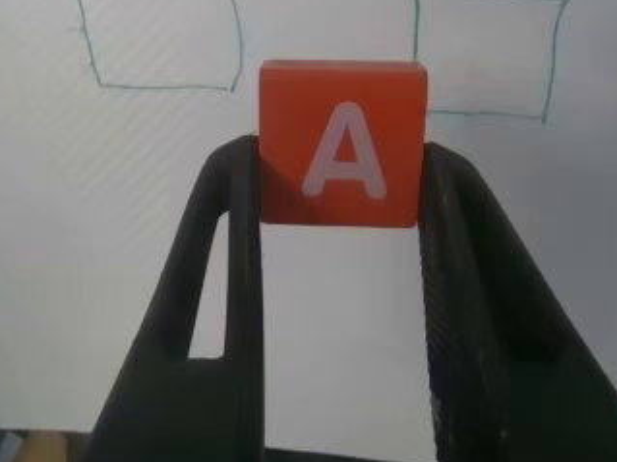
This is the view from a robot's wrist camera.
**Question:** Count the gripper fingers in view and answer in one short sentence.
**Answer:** There are two gripper fingers.

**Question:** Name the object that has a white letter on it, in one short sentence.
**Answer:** It is a red block with the letter A on it.

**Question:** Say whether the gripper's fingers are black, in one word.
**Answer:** Yes.

**Question:** Depth of the block near (343, 147) from the viewer? (Unit: inches) A rough figure will do. Leave out the unit.
**Answer:** 5

